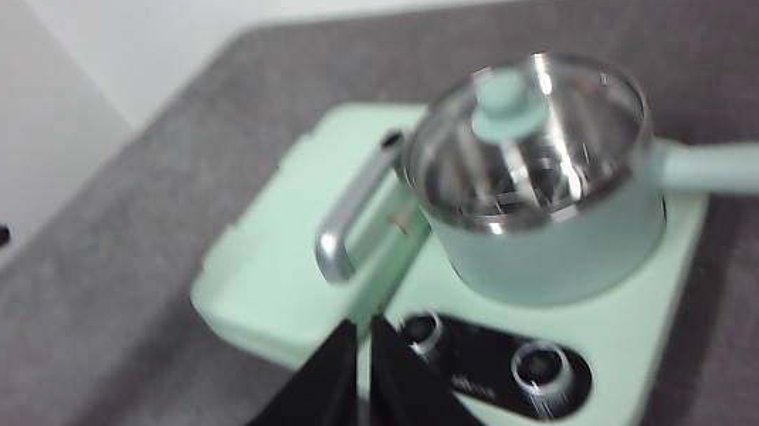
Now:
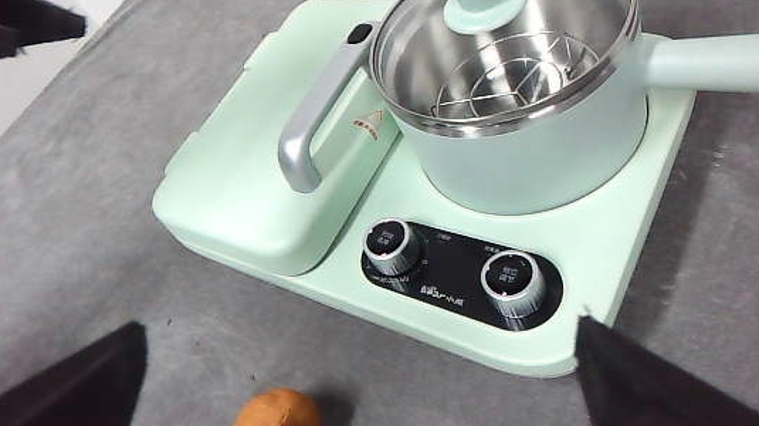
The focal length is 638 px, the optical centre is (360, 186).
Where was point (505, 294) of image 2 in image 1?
[536, 386]
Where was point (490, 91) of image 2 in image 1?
[514, 191]
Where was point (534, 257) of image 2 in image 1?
[563, 350]
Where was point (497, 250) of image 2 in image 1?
[526, 342]
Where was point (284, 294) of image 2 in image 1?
hidden
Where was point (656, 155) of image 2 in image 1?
[675, 252]
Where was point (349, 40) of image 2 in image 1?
[380, 144]
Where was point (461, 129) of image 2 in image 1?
[488, 225]
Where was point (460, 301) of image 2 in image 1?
[491, 392]
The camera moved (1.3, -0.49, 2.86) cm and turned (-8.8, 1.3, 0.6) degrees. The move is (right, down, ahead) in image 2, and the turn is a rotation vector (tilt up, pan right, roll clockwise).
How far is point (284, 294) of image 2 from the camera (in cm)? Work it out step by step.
Match in image 1: hidden, so can't triangulate
Depth by eye ≈ 51.1 cm
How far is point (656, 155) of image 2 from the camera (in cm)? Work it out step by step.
Match in image 1: (675, 252)
Lens distortion: small
With the camera's turn undone = (675, 252) rotated by (8.8, -1.3, -0.6) degrees = (656, 150)
Shift in y = 150 - 155 = -5 px, too small to triangulate
Depth by eye ≈ 39.0 cm
